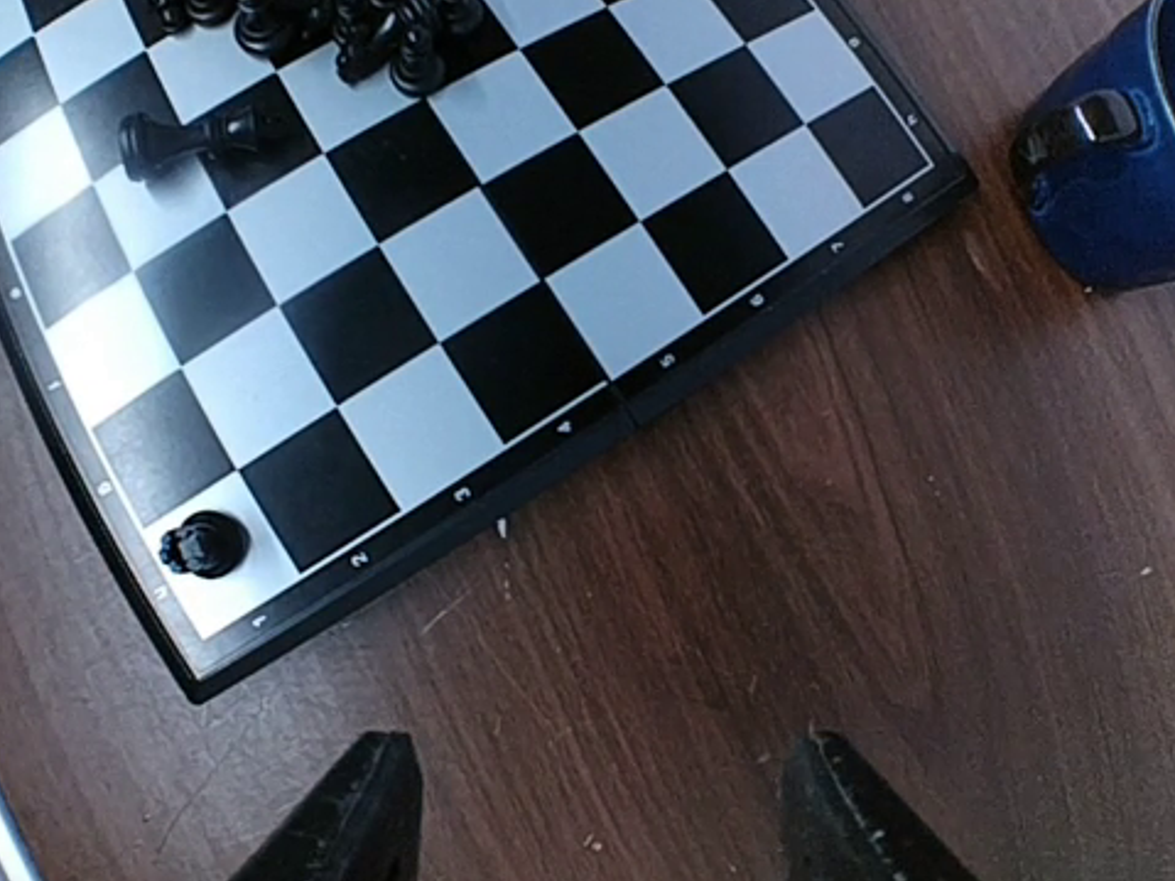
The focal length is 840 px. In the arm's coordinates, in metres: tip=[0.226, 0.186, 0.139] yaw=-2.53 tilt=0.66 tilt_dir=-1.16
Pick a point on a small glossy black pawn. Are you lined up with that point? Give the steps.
Small glossy black pawn: pixel (207, 548)
Going straight down, the gripper lands at: (526, 644)
Offset right in the image ≈ -0.083 m
Offset up in the image ≈ 0.025 m
Image right, in the arm's axes = (cos(yaw), sin(yaw)) = (cos(-2.53), sin(-2.53)) = (-0.819, -0.574)
Image up, in the arm's axes = (-sin(yaw), cos(yaw)) = (0.574, -0.819)
Move = offset right · image right + offset up · image up = -0.083 · (-0.819, -0.574) + 0.025 · (0.574, -0.819) = (0.082, 0.027) m
New position = tip + move = (0.226, 0.186) + (0.082, 0.027) = (0.308, 0.213) m
Distance to move = √(0.082² + 0.027²) = 0.086 m
Lined up (within 0.02 m)? 0.086 ≥ 0.02, so no
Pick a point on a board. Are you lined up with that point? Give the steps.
Board: pixel (347, 342)
Going straight down, the gripper lands at: (526, 644)
Offset right in the image ≈ -0.048 m
Offset up in the image ≈ 0.080 m
Image right, in the arm's axes = (cos(yaw), sin(yaw)) = (cos(-2.53), sin(-2.53)) = (-0.819, -0.574)
Image up, in the arm's axes = (-sin(yaw), cos(yaw)) = (0.574, -0.819)
Move = offset right · image right + offset up · image up = -0.048 · (-0.819, -0.574) + 0.080 · (0.574, -0.819) = (0.085, -0.038) m
New position = tip + move = (0.226, 0.186) + (0.085, -0.038) = (0.311, 0.148) m
Distance to move = √(0.085² + (-0.038)²) = 0.093 m
Lined up (within 0.02 m)? 0.093 ≥ 0.02, so no
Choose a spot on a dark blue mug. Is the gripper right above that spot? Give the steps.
Dark blue mug: pixel (1166, 163)
Going straight down, the gripper lands at: (526, 644)
Offset right in the image ≈ 0.173 m
Offset up in the image ≈ 0.122 m
Image right, in the arm's axes = (cos(yaw), sin(yaw)) = (cos(-2.53), sin(-2.53)) = (-0.819, -0.574)
Image up, in the arm's axes = (-sin(yaw), cos(yaw)) = (0.574, -0.819)
Move = offset right · image right + offset up · image up = 0.173 · (-0.819, -0.574) + 0.122 · (0.574, -0.819) = (-0.072, -0.199) m
New position = tip + move = (0.226, 0.186) + (-0.072, -0.199) = (0.154, -0.013) m
Distance to move = √((-0.072)² + (-0.199)²) = 0.212 m
Lined up (within 0.02 m)? 0.212 ≥ 0.02, so no
